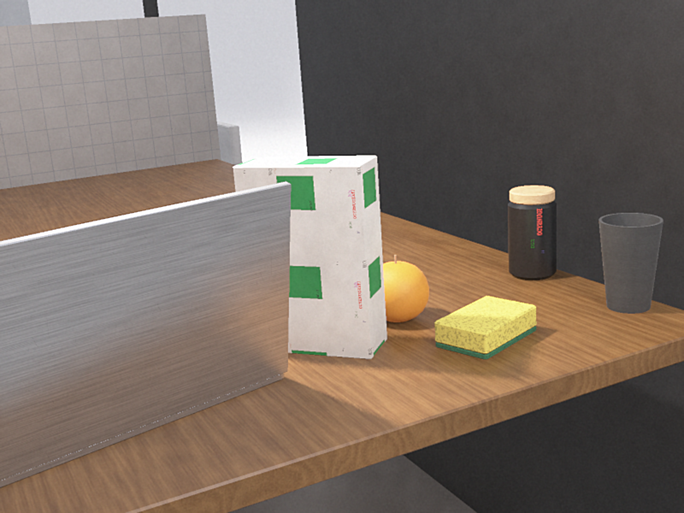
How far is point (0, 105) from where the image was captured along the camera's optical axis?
2.15 metres

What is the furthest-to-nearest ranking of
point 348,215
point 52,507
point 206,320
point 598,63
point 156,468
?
point 598,63 → point 348,215 → point 206,320 → point 156,468 → point 52,507

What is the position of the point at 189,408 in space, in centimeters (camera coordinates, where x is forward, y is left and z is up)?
(82.2, 14.9, -14.8)

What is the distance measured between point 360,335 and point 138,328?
26.9 cm

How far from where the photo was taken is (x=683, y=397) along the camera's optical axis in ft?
4.69

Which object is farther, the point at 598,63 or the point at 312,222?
the point at 598,63

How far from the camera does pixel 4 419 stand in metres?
0.70

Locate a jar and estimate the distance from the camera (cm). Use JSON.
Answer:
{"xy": [532, 232], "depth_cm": 113.8}

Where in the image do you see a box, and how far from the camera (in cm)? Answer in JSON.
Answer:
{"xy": [330, 251], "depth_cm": 91.2}

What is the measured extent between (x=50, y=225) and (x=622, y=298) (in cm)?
117.8

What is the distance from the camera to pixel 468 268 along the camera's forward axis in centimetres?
123.6

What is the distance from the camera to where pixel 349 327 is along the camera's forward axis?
0.93 meters

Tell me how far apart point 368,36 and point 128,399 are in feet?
5.11

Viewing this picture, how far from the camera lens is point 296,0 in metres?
2.47

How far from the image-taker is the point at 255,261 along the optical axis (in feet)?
2.67

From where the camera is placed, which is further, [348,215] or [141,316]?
[348,215]

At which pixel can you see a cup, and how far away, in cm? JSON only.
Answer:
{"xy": [629, 259], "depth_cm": 99.0}

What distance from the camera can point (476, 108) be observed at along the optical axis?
1.79 meters

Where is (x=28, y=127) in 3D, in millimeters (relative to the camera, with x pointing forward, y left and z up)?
(2194, 817, 335)

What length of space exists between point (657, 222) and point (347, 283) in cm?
39.1

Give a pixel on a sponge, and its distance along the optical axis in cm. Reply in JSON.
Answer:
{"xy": [486, 327], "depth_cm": 91.7}
